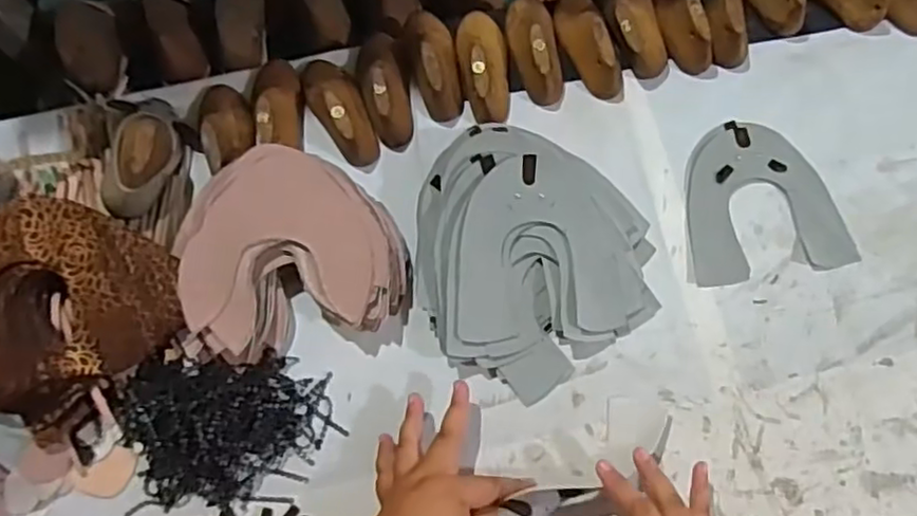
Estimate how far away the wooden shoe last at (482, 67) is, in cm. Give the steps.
Edge pixels: (474, 11), (493, 123)
Physical span ~ 11.9 cm
Apparent span = sqrt((493 - 474)**2 + (123 - 11)**2) = 114 px
Focal length ~ 690 px
Distance = focal length * physical span / apparent span = 690 * 11.9 / 114 = 72.0 cm
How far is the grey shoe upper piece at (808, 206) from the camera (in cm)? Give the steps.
Edge pixels: (688, 252), (859, 254)
Physical span ~ 17.1 cm
Apparent span = sqrt((859 - 688)**2 + (254 - 252)**2) = 171 px
Distance = focal length * physical span / apparent span = 690 * 17.1 / 171 = 69.0 cm
